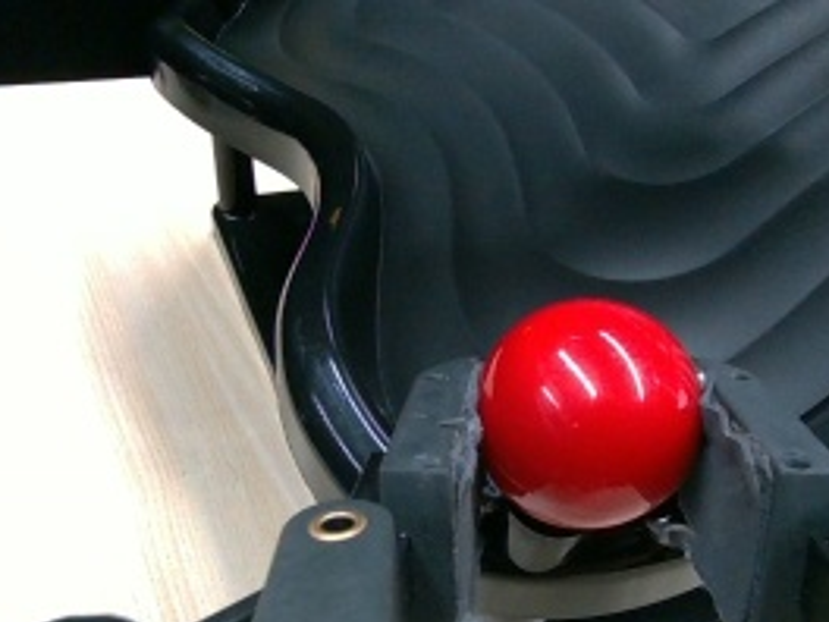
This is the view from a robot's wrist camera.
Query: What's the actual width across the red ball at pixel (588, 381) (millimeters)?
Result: Around 28 millimeters across.
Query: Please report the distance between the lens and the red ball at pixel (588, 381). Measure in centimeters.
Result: That's 8.6 centimeters.
